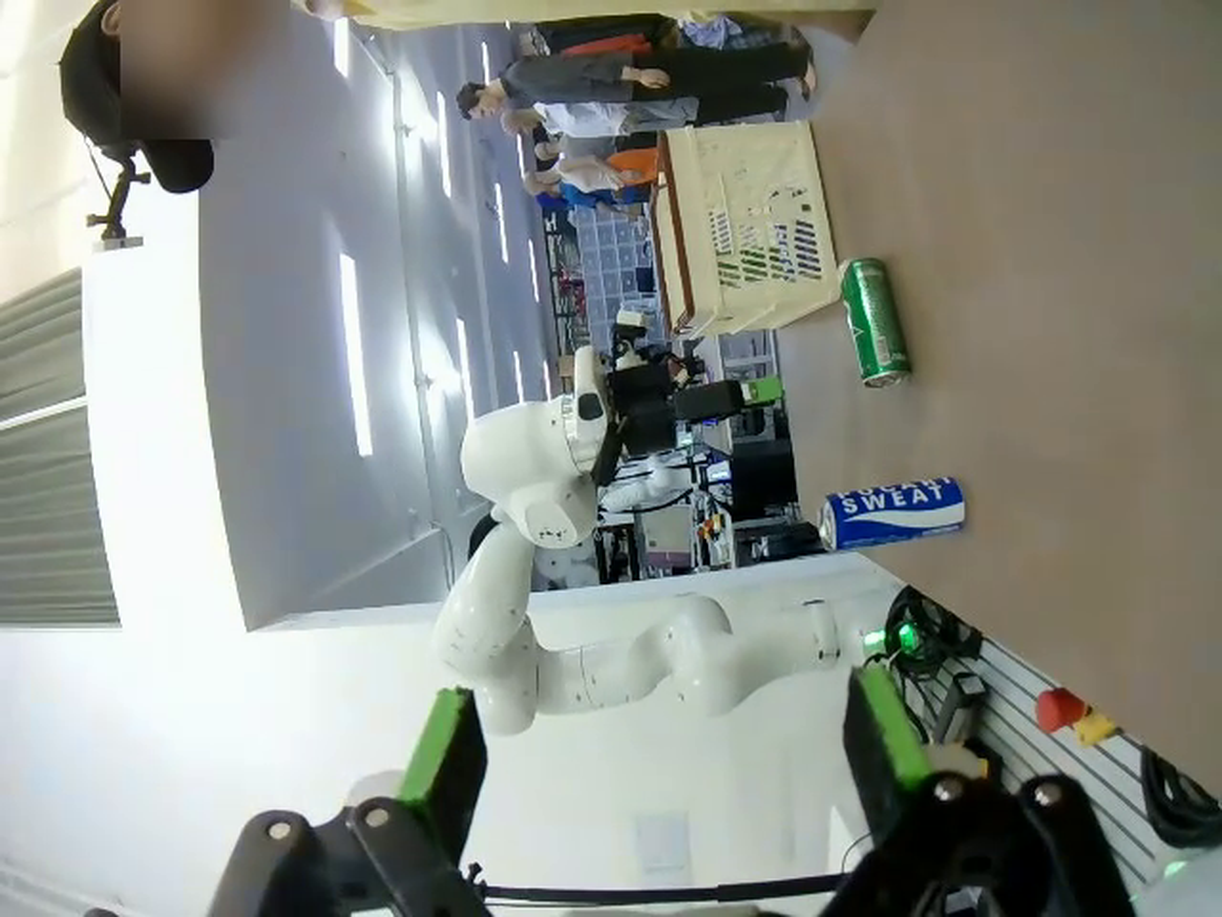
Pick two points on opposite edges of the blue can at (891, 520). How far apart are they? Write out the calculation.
Physical size ≈ 4.8 cm
Edge pixels: (887, 487), (895, 542)
Size in pixels = √((895 - 887)² + (542 - 487)²) = 56 px
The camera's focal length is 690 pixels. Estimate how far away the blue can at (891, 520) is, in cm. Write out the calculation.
Distance from the camera = focal length · physical size / size in pixels = 690 · 4.8 / 56 = 59.1 cm
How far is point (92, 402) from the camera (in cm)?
222.8
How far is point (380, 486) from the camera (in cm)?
365.9
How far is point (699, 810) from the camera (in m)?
2.210
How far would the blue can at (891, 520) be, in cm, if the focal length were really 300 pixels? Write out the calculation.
Distance from the camera = focal length · physical size / size in pixels = 300 · 4.8 / 56 = 25.7 cm
